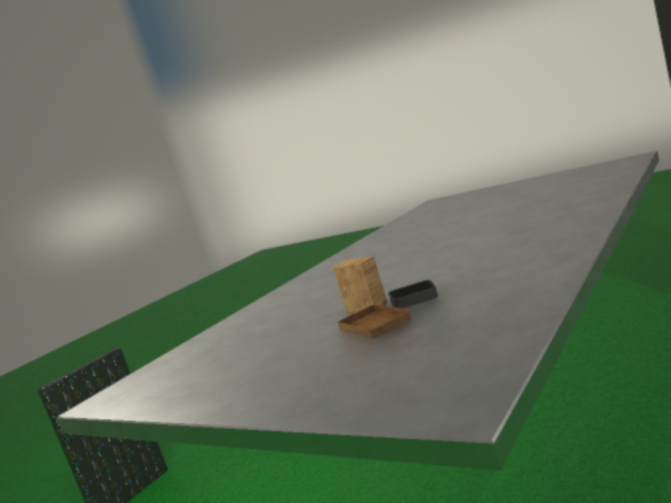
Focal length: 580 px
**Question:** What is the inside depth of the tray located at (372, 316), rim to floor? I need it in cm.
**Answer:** 1.2

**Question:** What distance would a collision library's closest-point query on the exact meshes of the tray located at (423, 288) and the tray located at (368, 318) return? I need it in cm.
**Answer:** 1.8

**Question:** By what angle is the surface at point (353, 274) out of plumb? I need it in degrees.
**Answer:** 0

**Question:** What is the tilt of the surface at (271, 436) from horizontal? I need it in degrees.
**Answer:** 88

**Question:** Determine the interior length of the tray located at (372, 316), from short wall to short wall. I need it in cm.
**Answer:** 9.9

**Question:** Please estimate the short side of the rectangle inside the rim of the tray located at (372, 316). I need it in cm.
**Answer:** 7.0

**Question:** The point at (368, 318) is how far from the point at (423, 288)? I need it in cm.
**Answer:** 12.2

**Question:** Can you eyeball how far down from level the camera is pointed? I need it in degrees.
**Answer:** 10

